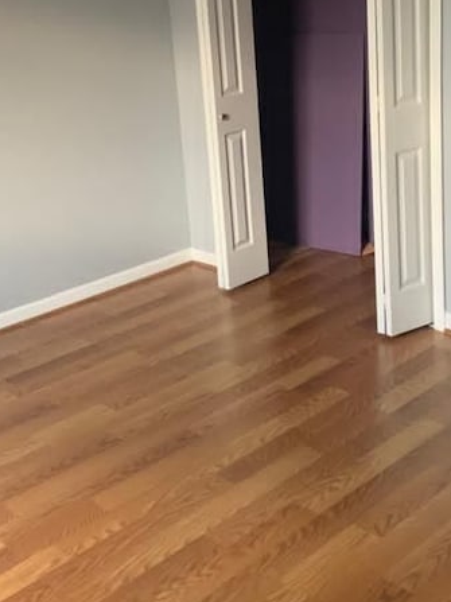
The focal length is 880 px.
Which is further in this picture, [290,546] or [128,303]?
[128,303]

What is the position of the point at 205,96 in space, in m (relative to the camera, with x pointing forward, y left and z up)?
(4.00, 0.09, 0.94)

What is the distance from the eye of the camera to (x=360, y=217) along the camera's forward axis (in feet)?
15.1

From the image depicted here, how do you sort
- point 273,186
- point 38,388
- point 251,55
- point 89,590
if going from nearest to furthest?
point 89,590
point 38,388
point 251,55
point 273,186

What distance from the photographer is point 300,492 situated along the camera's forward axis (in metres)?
2.65

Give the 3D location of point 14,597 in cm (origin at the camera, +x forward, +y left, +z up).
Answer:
(234, 53, -74)

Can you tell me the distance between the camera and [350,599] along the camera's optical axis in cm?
222

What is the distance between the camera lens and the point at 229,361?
3552 mm

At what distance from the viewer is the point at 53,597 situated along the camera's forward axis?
2330mm

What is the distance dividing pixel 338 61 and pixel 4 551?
9.75ft

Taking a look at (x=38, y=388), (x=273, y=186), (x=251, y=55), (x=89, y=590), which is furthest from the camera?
(x=273, y=186)

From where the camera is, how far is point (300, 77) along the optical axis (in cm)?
464

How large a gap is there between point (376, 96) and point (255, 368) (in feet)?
3.74

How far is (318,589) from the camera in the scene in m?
2.26

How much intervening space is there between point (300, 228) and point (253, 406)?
6.29ft

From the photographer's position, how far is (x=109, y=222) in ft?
14.3

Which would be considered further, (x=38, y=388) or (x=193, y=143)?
(x=193, y=143)

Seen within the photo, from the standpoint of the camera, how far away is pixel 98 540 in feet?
8.30

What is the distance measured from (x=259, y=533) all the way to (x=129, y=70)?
255 cm

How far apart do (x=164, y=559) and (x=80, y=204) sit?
2190mm

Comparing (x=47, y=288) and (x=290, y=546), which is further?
(x=47, y=288)

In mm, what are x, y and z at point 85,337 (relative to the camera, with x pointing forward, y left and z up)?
(3919, 607, -153)

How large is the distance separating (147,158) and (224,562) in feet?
8.29
